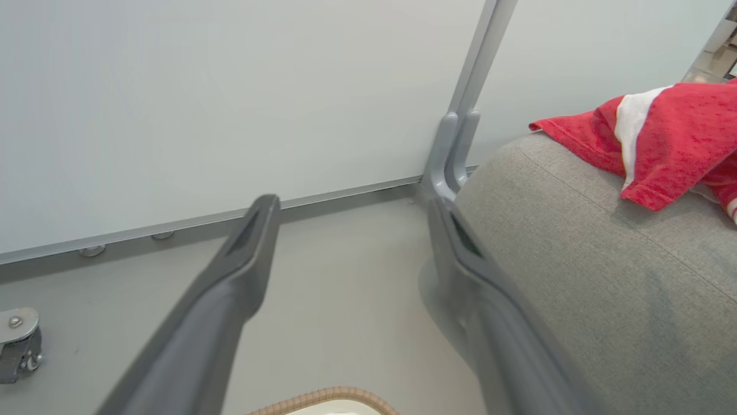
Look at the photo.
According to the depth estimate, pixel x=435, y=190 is 80.6 centimetres from the camera.
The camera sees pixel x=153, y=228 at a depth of 57.0 centimetres.
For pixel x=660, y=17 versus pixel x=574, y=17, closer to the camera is pixel x=574, y=17.
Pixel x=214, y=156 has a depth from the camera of 54.4 centimetres.
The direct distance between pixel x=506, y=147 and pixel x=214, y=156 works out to 42.8 centimetres.
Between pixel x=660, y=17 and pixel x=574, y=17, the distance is 35.9 centimetres.
